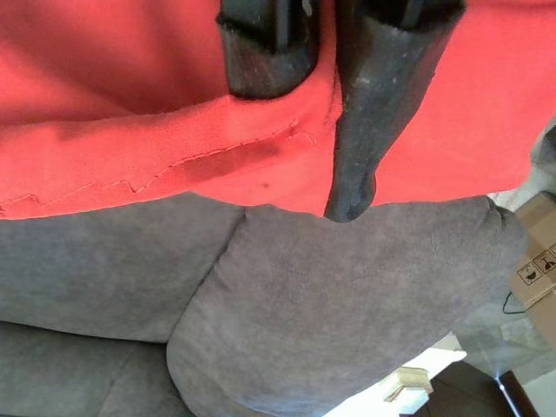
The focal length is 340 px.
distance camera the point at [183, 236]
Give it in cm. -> 42.8
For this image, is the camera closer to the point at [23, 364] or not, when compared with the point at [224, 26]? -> No
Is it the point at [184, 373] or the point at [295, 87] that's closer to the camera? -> point at [295, 87]
